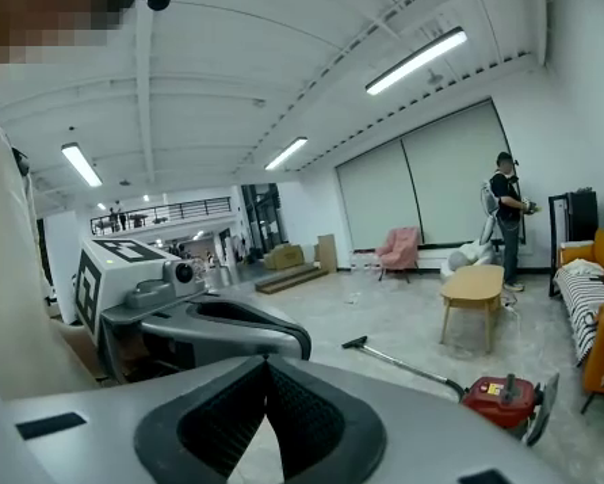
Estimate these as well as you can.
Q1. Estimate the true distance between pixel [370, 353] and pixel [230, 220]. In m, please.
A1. 4.742 m

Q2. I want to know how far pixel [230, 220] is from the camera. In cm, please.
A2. It's roughly 533.9 cm from the lens.

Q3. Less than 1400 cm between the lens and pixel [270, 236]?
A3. Yes

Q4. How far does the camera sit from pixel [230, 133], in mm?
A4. Maybe 2838 mm.

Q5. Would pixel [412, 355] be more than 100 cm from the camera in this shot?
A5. Yes

